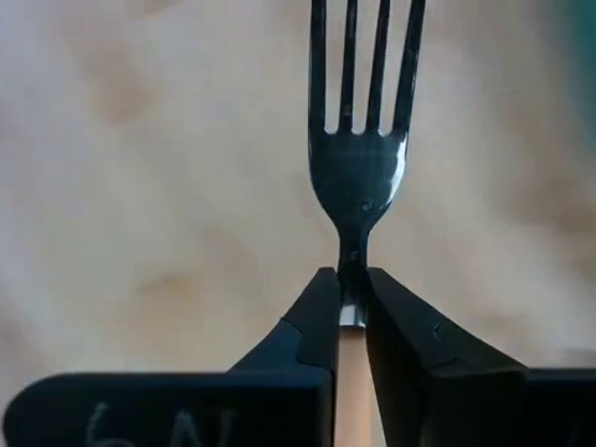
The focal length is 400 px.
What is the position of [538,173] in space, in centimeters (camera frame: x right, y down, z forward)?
(17.4, -3.6, 28.1)

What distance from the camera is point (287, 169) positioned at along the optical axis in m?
0.256

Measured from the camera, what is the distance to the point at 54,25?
24.0 cm

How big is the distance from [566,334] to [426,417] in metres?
0.285

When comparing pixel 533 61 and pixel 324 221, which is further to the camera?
pixel 533 61

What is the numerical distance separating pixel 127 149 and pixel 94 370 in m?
0.128

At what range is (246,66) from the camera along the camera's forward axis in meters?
0.255

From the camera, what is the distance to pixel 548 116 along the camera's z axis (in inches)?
11.18

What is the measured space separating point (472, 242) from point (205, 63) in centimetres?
21.0

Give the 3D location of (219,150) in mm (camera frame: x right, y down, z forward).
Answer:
(-48, -44, 251)

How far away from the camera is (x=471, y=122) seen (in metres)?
0.275

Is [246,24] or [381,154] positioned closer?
[381,154]

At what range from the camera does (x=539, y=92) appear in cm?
28.3

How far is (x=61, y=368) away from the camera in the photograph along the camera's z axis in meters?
0.234

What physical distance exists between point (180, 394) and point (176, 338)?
0.223m

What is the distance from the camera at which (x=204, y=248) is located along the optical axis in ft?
0.811

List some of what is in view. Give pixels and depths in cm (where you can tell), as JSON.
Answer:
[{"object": "orange handle", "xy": [352, 371]}, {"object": "orange-handled fork", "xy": [353, 162], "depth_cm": 10.8}]

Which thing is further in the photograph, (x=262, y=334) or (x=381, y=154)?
(x=262, y=334)
